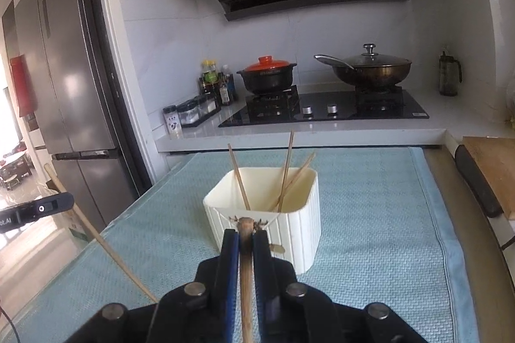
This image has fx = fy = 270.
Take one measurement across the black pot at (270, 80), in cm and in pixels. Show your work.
Real span ≈ 19.9 cm
Edges: (244, 82), (292, 76)
Span in the image = √((292 − 244)² + (82 − 76)²) = 48 px
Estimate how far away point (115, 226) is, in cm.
62.0
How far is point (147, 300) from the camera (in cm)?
39.1
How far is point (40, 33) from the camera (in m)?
0.982
